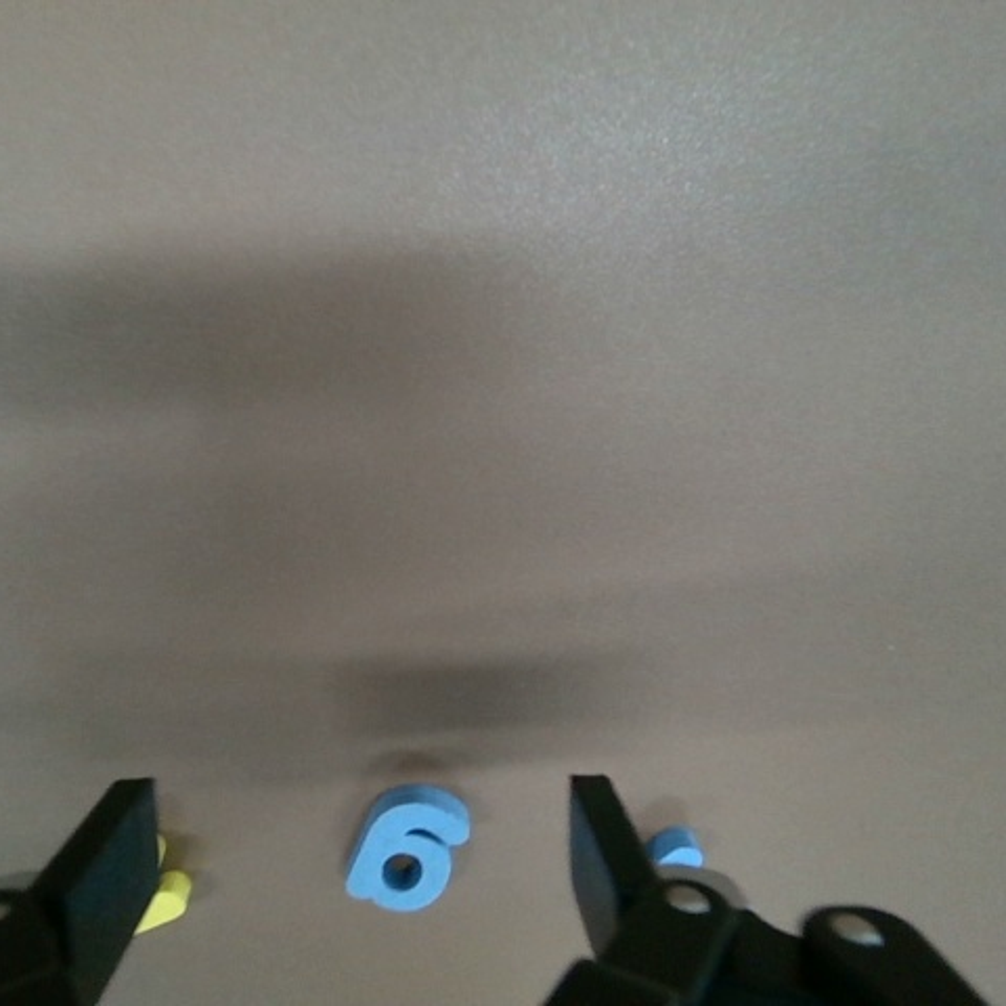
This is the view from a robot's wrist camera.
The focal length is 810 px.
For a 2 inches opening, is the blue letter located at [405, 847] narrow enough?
Yes

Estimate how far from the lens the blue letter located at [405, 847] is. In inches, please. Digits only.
7.8

